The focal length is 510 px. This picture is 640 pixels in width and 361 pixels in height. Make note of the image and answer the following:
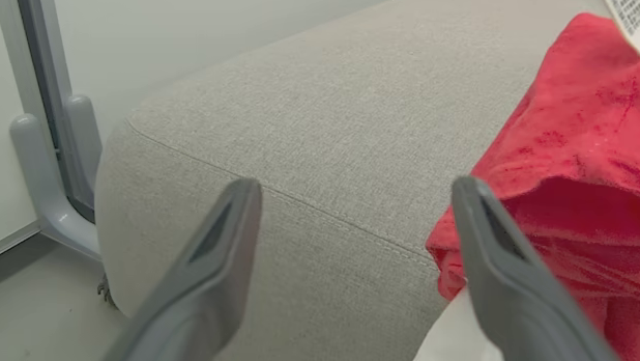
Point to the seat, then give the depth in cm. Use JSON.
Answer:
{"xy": [329, 98], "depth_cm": 47.7}

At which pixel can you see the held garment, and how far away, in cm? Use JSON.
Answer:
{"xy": [600, 172], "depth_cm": 14.0}

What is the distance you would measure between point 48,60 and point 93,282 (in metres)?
0.326

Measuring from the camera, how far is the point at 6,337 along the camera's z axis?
0.709 meters

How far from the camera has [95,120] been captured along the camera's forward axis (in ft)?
2.617

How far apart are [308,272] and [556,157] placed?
248 millimetres

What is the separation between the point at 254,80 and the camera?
523 mm

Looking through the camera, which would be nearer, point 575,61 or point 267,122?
point 575,61

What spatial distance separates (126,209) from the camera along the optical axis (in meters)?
0.491

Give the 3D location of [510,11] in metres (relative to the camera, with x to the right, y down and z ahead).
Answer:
(0.287, -0.255, 0.730)

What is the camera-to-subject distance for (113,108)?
0.827 metres

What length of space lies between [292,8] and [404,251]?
2.907ft

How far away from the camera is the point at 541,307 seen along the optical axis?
0.065 metres

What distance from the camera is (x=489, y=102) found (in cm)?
46.4

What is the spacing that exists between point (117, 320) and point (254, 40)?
589 mm

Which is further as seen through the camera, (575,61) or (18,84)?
(18,84)

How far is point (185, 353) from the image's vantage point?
0.243 feet

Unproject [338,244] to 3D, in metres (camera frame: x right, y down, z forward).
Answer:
(0.014, 0.045, 0.366)

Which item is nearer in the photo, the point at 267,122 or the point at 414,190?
the point at 414,190
